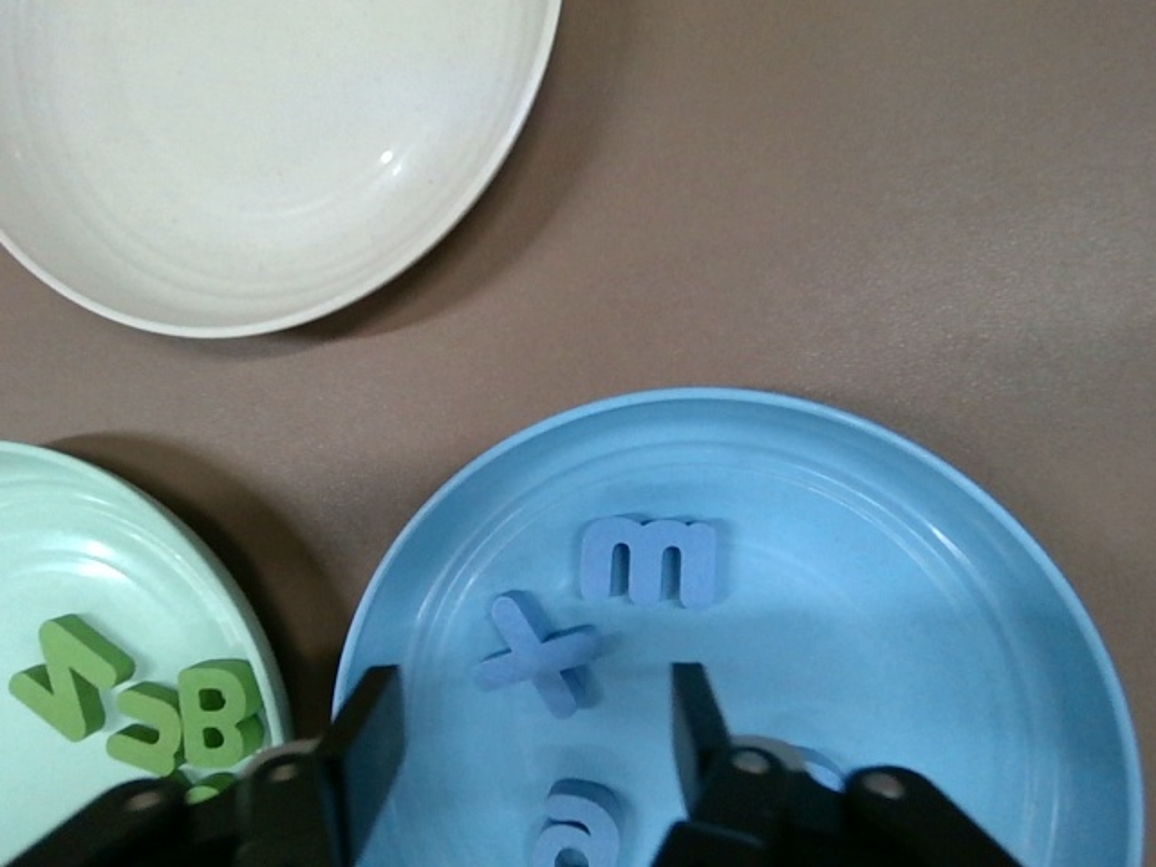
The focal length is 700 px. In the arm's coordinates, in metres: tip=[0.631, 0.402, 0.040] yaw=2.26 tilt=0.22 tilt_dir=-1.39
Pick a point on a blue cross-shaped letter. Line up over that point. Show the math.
Blue cross-shaped letter: pixel (539, 658)
Spot straight below the gripper: (565, 646)
Offset right in the picture ~ -0.007 m
Offset up in the picture ~ -0.004 m
Picture right, in the arm's axes = (cos(yaw), sin(yaw)) = (cos(2.26), sin(2.26)) = (-0.636, 0.772)
Picture up, in the arm's axes = (-sin(yaw), cos(yaw)) = (-0.772, -0.636)
Move = offset right * picture right + offset up * picture up = -0.007 * (-0.636, 0.772) + (-0.004) * (-0.772, -0.636) = (0.008, -0.003) m
Target = tip + move = (0.631, 0.402) + (0.008, -0.003) = (0.639, 0.399) m
Distance to move = sqrt(0.008**2 + (-0.003)**2) = 0.009 m
Lined up before moving (within 0.02 m)? 0.009 < 0.02, so yes
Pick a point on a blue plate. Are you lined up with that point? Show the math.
Blue plate: pixel (889, 624)
Spot straight below the gripper: (565, 646)
Offset right in the picture ~ 0.087 m
Offset up in the picture ~ 0.008 m
Picture right, in the arm's axes = (cos(yaw), sin(yaw)) = (cos(2.26), sin(2.26)) = (-0.636, 0.772)
Picture up, in the arm's axes = (-sin(yaw), cos(yaw)) = (-0.772, -0.636)
Move = offset right * picture right + offset up * picture up = 0.087 * (-0.636, 0.772) + 0.008 * (-0.772, -0.636) = (-0.062, 0.062) m
Target = tip + move = (0.631, 0.402) + (-0.062, 0.062) = (0.569, 0.464) m
Distance to move = sqrt((-0.062)**2 + 0.062**2) = 0.088 m
Lined up (within 0.02 m)? 0.088 >= 0.02, so no
